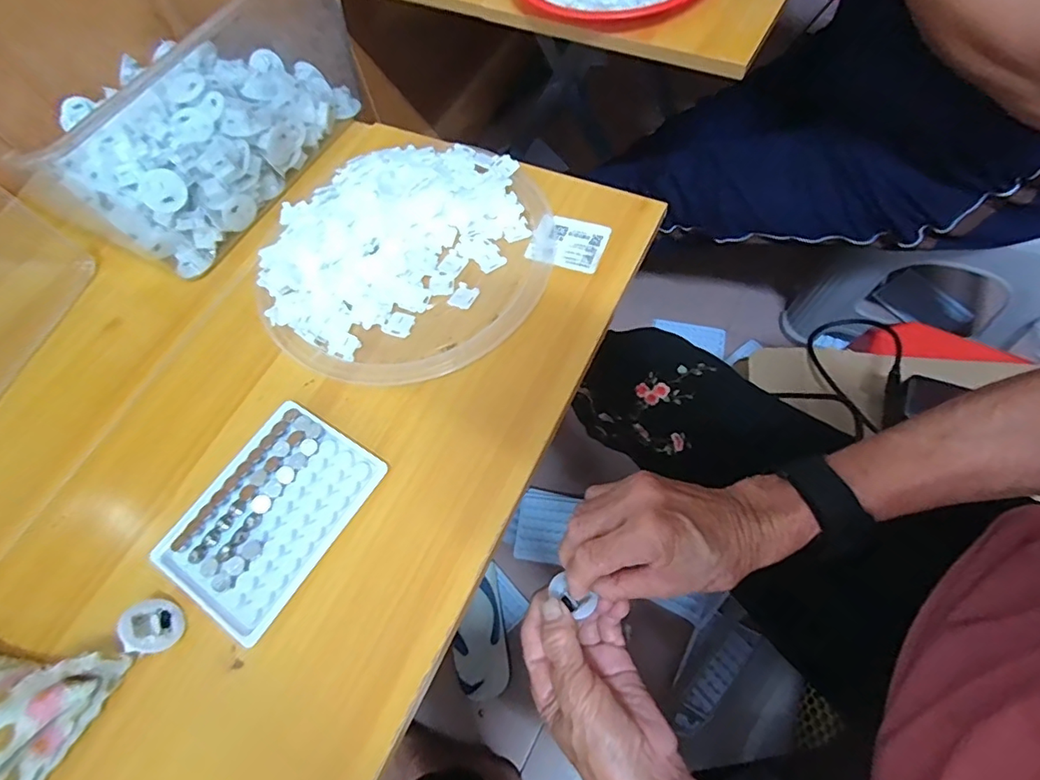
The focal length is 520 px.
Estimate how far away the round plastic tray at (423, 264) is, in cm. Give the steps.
Endpoints: (256, 260), (553, 260)
Real size ~ 23.7 cm
Size in the image = 553 - 256 = 297 px
Distance from the camera = focal length * real size / size in the image = 520 * 23.7 / 297 = 41.5 cm
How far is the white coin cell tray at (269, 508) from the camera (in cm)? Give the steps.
Endpoints: (346, 436), (197, 604)
Real size ~ 14.5 cm
Size in the image = sqrt((346 - 197)**2 + (604 - 436)**2) = 225 px
Distance from the camera = focal length * real size / size in the image = 520 * 14.5 / 225 = 33.5 cm
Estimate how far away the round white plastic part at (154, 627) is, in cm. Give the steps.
Endpoints: (115, 627), (185, 627)
Real size ~ 4.1 cm
Size in the image = 185 - 115 = 70 px
Distance from the camera = focal length * real size / size in the image = 520 * 4.1 / 70 = 30.5 cm
